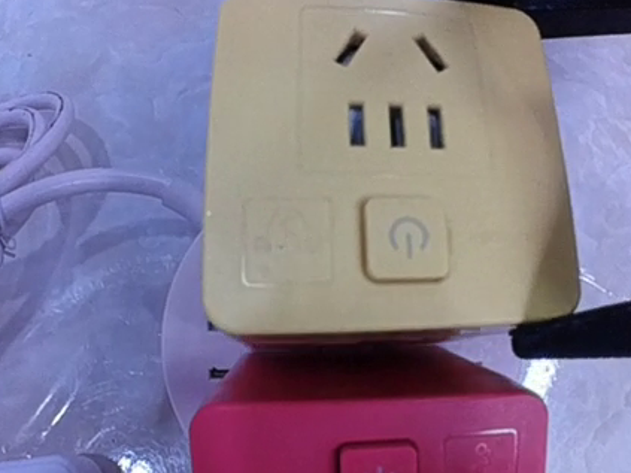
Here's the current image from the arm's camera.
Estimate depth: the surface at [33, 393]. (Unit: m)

0.156 m

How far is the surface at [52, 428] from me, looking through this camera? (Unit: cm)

15.3 cm

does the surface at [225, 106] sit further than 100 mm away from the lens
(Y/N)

N

